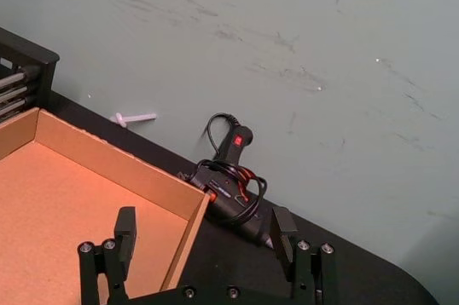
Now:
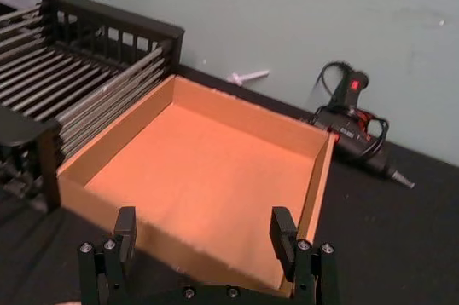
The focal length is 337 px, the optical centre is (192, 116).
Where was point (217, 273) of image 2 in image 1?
out of view
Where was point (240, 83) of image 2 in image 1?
[124, 124]
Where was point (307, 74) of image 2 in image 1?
[194, 123]
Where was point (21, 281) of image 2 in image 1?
out of view
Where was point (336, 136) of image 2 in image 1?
[212, 196]
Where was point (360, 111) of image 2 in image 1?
[241, 169]
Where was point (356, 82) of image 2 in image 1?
[239, 138]
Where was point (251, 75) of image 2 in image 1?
[136, 117]
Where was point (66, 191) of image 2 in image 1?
out of view
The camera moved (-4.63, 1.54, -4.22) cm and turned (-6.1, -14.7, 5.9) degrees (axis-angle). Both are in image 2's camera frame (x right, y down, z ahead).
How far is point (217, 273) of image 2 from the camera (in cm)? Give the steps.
Same point in image 1: out of view, so can't triangulate
Depth by eye ≈ 23.4 cm
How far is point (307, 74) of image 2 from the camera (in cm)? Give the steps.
Same point in image 1: (194, 123)
Lens distortion: small
Corrected for the turn = (194, 123) rotated by (6.1, 14.7, -5.9) degrees = (281, 82)
Shift in x = 281 - 307 = -26 px
Pixels from centre = 281 - 192 = 89 px
Depth = (focal length × move right - pixels from centre × move ahead) / shift = (337 × (-4.63) - 89 × (-4.22)) / (-26) = (-1560.31 - (-375.58)) / (-26) = -1184.73 / (-26) = 45.6 cm
